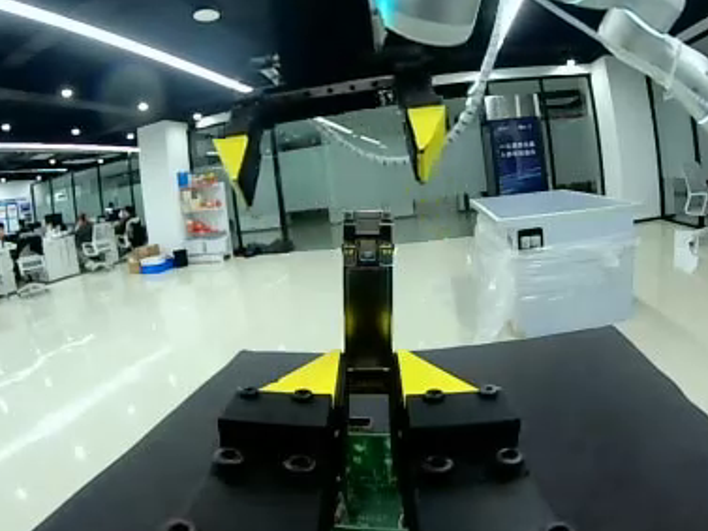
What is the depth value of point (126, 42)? 2.42 m
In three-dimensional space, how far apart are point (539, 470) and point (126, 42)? 3.50 m
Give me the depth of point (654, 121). 4.22 m
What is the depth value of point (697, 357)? 1.51 m
